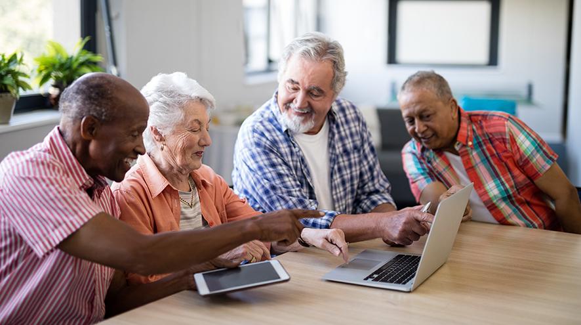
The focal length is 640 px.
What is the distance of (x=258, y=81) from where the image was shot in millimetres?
6508

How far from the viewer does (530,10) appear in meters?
7.44

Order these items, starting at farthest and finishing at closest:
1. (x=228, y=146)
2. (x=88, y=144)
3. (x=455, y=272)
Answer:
(x=228, y=146), (x=455, y=272), (x=88, y=144)

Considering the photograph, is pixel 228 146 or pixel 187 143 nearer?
pixel 187 143

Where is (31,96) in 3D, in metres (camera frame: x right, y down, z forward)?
(-1.44, -0.36, 3.57)

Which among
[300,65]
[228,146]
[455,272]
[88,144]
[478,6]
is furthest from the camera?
[478,6]

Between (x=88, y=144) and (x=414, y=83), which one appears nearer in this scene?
(x=88, y=144)

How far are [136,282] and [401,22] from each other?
270 inches

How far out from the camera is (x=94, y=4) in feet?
13.2

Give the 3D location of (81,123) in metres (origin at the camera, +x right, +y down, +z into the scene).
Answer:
(-0.47, -0.09, 1.45)

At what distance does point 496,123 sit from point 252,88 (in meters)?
3.96

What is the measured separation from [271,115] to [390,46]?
6.04m

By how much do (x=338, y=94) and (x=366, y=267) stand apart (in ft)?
2.78

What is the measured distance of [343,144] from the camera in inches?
98.8

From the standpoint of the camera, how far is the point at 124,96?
4.90ft

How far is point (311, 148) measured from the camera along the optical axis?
246cm

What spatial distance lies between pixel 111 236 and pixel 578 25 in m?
4.57

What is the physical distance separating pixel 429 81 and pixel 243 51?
3.76 m

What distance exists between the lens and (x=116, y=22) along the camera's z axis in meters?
4.07

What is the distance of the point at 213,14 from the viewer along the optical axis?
17.3 ft

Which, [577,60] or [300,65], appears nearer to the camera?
[300,65]

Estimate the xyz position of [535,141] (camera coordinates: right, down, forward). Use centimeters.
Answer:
(94, -8, 247)

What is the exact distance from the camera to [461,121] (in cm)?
253
